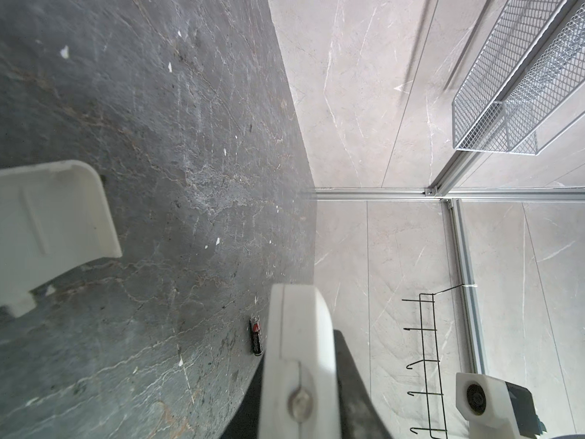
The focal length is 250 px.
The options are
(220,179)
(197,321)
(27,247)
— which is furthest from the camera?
(220,179)

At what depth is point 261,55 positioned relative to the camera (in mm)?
287

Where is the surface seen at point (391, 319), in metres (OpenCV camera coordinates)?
(0.316, 0.292, 0.769)

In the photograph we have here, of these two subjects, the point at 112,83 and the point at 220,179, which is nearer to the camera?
the point at 112,83

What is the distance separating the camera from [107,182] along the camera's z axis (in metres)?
0.110

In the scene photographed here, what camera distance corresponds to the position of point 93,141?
0.340ft

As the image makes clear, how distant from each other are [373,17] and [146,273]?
40.8cm

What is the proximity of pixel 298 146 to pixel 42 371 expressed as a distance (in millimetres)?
474

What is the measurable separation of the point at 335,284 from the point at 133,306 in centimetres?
76.0

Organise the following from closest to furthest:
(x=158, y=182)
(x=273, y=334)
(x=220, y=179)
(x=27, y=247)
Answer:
(x=273, y=334) → (x=27, y=247) → (x=158, y=182) → (x=220, y=179)

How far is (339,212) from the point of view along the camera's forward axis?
0.901 meters

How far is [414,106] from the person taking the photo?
0.483m

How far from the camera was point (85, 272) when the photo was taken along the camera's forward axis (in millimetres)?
104

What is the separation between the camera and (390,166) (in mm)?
712

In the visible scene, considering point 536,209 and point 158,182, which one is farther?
point 536,209

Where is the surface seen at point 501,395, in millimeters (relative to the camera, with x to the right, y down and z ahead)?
(162, 127, 185)

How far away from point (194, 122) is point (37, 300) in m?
0.118

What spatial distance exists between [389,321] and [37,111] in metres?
0.855

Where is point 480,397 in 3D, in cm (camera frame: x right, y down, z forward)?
(15.2, 13.3, 19.4)

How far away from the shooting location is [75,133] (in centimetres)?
9.7

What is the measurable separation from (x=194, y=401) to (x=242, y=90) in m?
0.241

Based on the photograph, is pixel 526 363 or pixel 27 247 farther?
pixel 526 363

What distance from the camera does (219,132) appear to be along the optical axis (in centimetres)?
19.8
